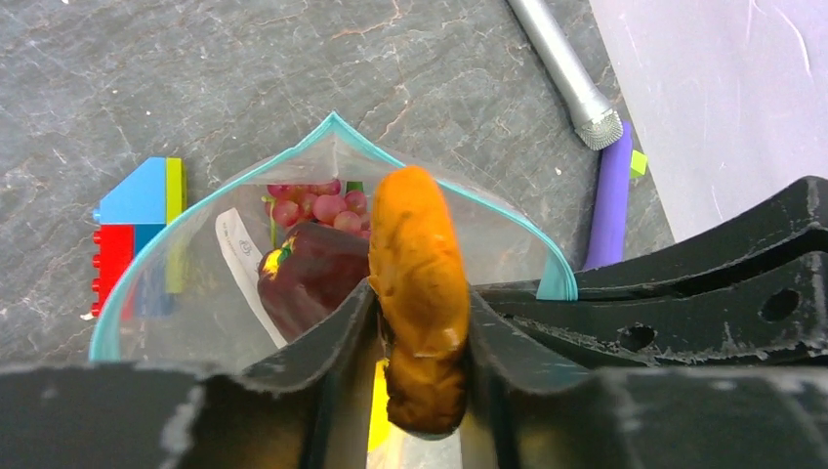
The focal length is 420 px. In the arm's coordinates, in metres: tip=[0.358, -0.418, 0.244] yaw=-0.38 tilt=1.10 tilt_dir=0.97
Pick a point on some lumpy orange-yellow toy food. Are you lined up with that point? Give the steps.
Lumpy orange-yellow toy food: at (418, 282)
Going straight down, the gripper lands at: (309, 301)
Offset right in the picture ≈ -0.023 m, ignoring height (the point only appears right of the landing spot because of the viewpoint)
Offset up in the picture ≈ -0.002 m
Picture right, in the arm's axes = (cos(yaw), sin(yaw)) = (cos(-0.38), sin(-0.38)) = (0.929, -0.371)
Picture up, in the arm's axes = (-sin(yaw), cos(yaw)) = (0.371, 0.929)
Move = offset right * picture right + offset up * picture up = -0.023 * (0.929, -0.371) + (-0.002) * (0.371, 0.929) = (-0.022, 0.007) m
Target = tip + move = (0.358, -0.418) + (-0.022, 0.007) = (0.336, -0.411) m
Length of the move = sqrt((-0.022)^2 + 0.007^2) = 0.023 m
Lined up (within 0.02 m)? 0.023 >= 0.02, so no
